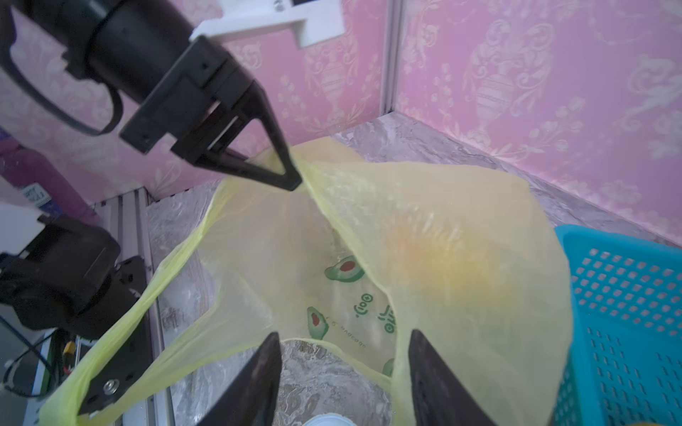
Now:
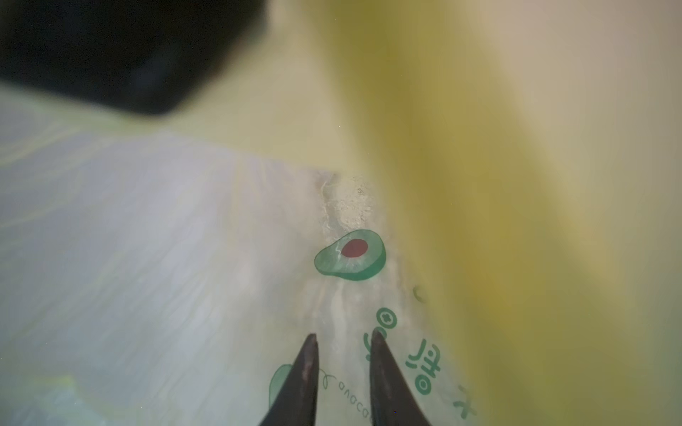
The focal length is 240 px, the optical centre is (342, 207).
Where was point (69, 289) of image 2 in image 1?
[211, 274]
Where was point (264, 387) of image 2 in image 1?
[297, 318]
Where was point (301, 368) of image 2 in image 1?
on the gripper
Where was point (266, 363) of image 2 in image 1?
[298, 308]
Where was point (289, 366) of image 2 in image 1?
[309, 310]
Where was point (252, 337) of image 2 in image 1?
[292, 296]
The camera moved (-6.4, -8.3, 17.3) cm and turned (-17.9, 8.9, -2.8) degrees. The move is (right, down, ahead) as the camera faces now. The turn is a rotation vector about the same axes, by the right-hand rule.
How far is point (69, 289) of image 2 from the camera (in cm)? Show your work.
Same point in image 1: (211, 274)
Lens distortion: small
Without the rotation = (211, 274) rotated by (17.9, -8.9, 2.8) degrees = (162, 192)
Shift in y = 192 - 289 = -97 px
Pixels from centre = 192 - 207 = -15 px
Depth = (focal length × move down - pixels from centre × move ahead) / shift = (240 × (-8.3) - (-15) × 17.3) / (-97) = (-1992 - (-259.5)) / (-97) = -1732.5 / (-97) = 17.9 cm
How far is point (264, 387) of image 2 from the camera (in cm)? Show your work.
Same point in image 1: (297, 318)
Lens distortion: small, but non-square pixels can throw off triangulation
Depth ≈ 16.2 cm
